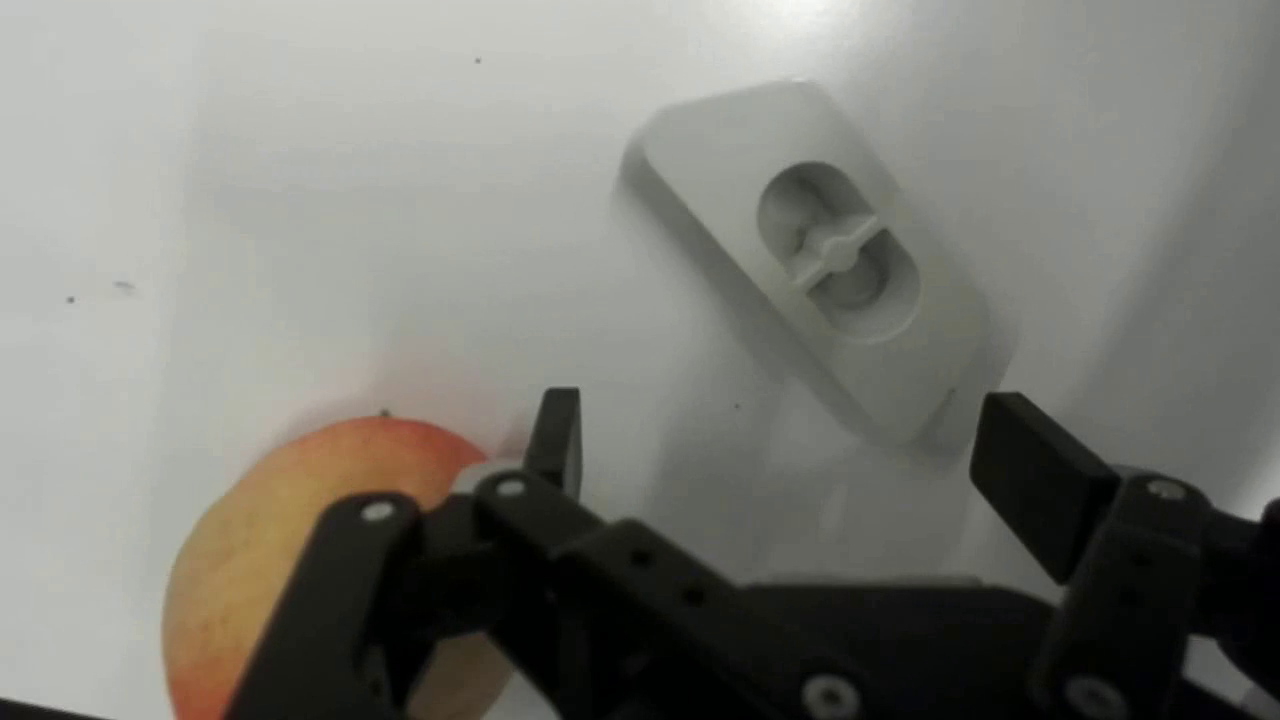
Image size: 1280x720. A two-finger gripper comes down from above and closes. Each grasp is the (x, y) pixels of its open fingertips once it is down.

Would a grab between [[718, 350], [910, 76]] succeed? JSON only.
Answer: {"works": true}

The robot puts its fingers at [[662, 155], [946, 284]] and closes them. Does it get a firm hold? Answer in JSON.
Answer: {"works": false, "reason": "too_narrow"}

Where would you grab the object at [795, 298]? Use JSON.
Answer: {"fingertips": [[727, 328], [938, 152]]}

